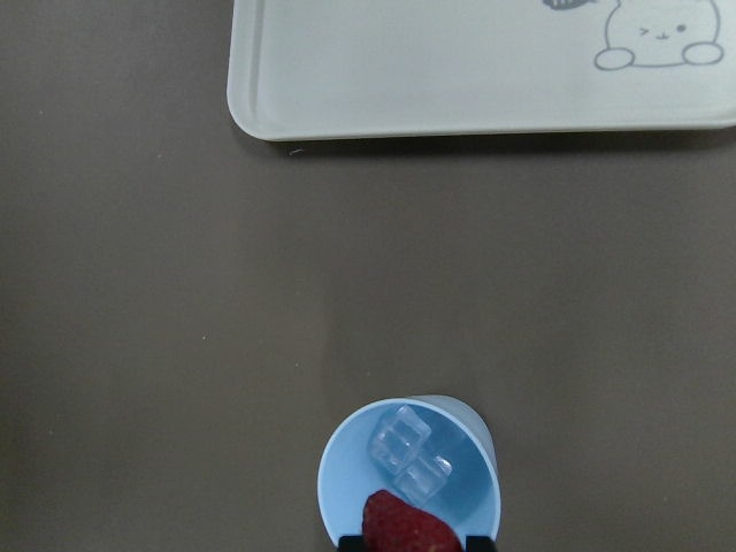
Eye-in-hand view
Q: What's the distance to the surface at (191, 491) from the camera position? Give it in cm. Return JSON.
A: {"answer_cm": 33.8}
Q: What's the distance to the surface at (345, 197) from the camera position? Give it in cm. Return JSON.
A: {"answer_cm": 32.1}
Q: What's the distance to the surface at (232, 144) from the camera position? Give it in cm. Return JSON.
A: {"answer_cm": 34.8}
Q: What's the distance to the surface at (559, 353) from the camera position? Give it in cm. Return JSON.
A: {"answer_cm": 27.8}
Q: What's the distance to the surface at (539, 101) from the camera position? Give it in cm. Return JSON.
A: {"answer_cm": 28.9}
